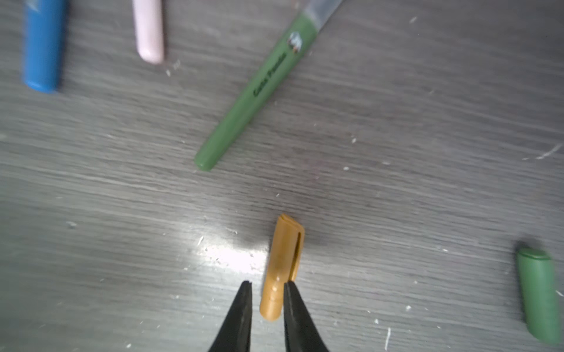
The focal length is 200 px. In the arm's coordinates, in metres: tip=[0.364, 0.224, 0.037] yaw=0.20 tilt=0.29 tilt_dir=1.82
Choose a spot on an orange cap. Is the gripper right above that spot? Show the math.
Orange cap: at (285, 251)
Going straight down, the gripper lands at: (273, 274)
Gap right in the image ≈ 0.007 m
Gap up in the image ≈ 0.012 m
Image right, in the arm's axes = (cos(yaw), sin(yaw)) = (cos(0.20), sin(0.20)) = (0.980, 0.199)
Image up, in the arm's axes = (-sin(yaw), cos(yaw)) = (-0.199, 0.980)
Move = gap right × image right + gap up × image up = 0.007 × (0.980, 0.199) + 0.012 × (-0.199, 0.980) = (0.004, 0.013) m
Target = tip + move = (0.364, 0.224) + (0.004, 0.013) = (0.368, 0.237) m
Length of the move = √(0.004² + 0.013²) = 0.014 m
Lined up (within 0.02 m)? 0.014 < 0.02, so yes
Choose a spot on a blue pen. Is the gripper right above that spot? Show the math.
Blue pen: at (45, 12)
Going straight down, the gripper lands at: (273, 274)
Gap right in the image ≈ -0.103 m
Gap up in the image ≈ 0.119 m
Image right, in the arm's axes = (cos(yaw), sin(yaw)) = (cos(0.20), sin(0.20)) = (0.980, 0.199)
Image up, in the arm's axes = (-sin(yaw), cos(yaw)) = (-0.199, 0.980)
Move = gap right × image right + gap up × image up = -0.103 × (0.980, 0.199) + 0.119 × (-0.199, 0.980) = (-0.125, 0.096) m
Target = tip + move = (0.364, 0.224) + (-0.125, 0.096) = (0.239, 0.320) m
Length of the move = √((-0.125)² + 0.096²) = 0.158 m
Lined up (within 0.02 m)? 0.158 ≥ 0.02, so no
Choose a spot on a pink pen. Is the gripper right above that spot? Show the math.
Pink pen: at (151, 49)
Going straight down, the gripper lands at: (273, 274)
Gap right in the image ≈ -0.057 m
Gap up in the image ≈ 0.105 m
Image right, in the arm's axes = (cos(yaw), sin(yaw)) = (cos(0.20), sin(0.20)) = (0.980, 0.199)
Image up, in the arm's axes = (-sin(yaw), cos(yaw)) = (-0.199, 0.980)
Move = gap right × image right + gap up × image up = -0.057 × (0.980, 0.199) + 0.105 × (-0.199, 0.980) = (-0.077, 0.092) m
Target = tip + move = (0.364, 0.224) + (-0.077, 0.092) = (0.287, 0.316) m
Length of the move = √((-0.077)² + 0.092²) = 0.120 m
Lined up (within 0.02 m)? 0.120 ≥ 0.02, so no
